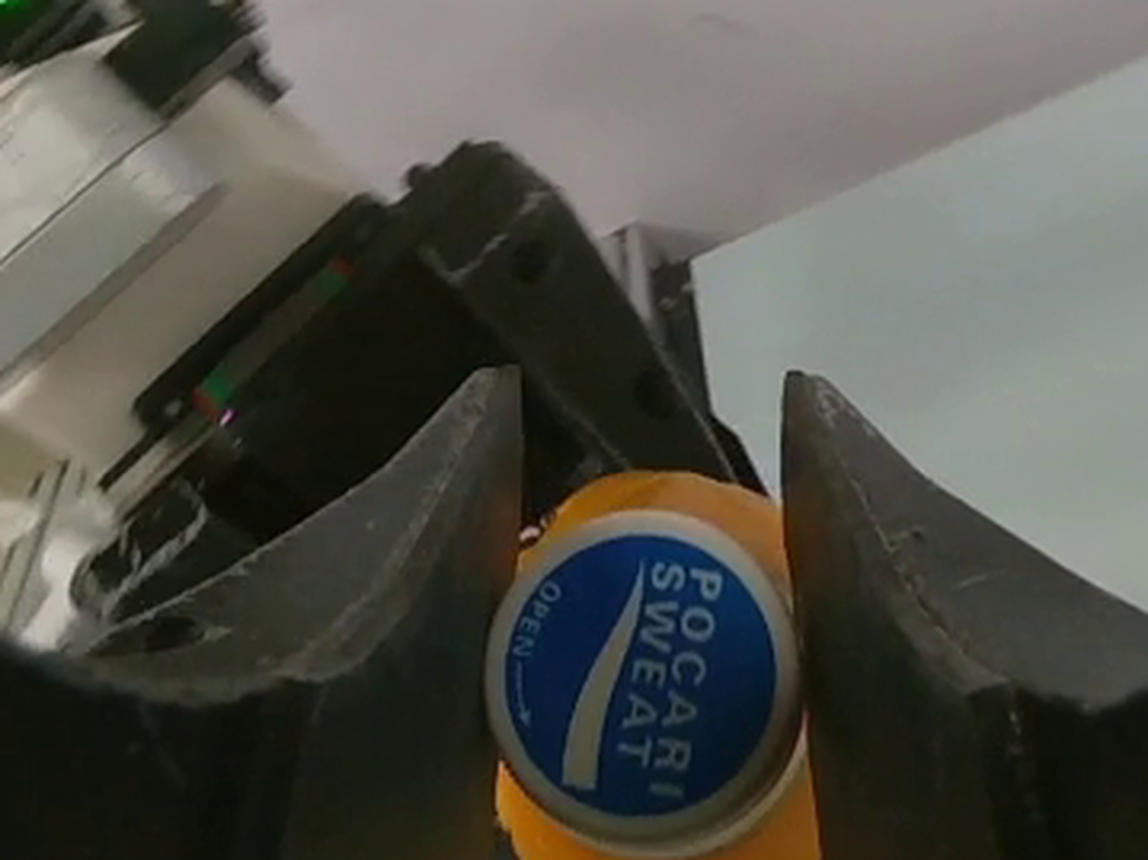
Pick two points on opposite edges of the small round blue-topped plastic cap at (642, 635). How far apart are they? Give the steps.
Physical size: about 2.8 cm
Edges: (642, 513), (642, 855)
Size in pixels = 855 - 513 = 342 px
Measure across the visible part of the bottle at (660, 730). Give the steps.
Physical size: about 2.5 cm
Edges: (500, 749), (802, 715)
Size in pixels = sqrt((802 - 500)^2 + (749 - 715)^2) = 304 px
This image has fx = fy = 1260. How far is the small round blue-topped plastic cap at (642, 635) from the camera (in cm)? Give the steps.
Depth = focal length * physical size / size in pixels = 1260 * 2.8 / 342 = 10.3 cm
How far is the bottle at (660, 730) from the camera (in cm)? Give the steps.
Depth = focal length * physical size / size in pixels = 1260 * 2.5 / 304 = 10.4 cm
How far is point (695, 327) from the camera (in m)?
0.790
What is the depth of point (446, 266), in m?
0.201
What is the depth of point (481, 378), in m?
0.137
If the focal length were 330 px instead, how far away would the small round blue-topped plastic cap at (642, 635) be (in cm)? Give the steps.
Depth = focal length * physical size / size in pixels = 330 * 2.8 / 342 = 2.7 cm
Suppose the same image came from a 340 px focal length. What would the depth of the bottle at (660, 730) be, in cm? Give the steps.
Depth = focal length * physical size / size in pixels = 340 * 2.5 / 304 = 2.8 cm
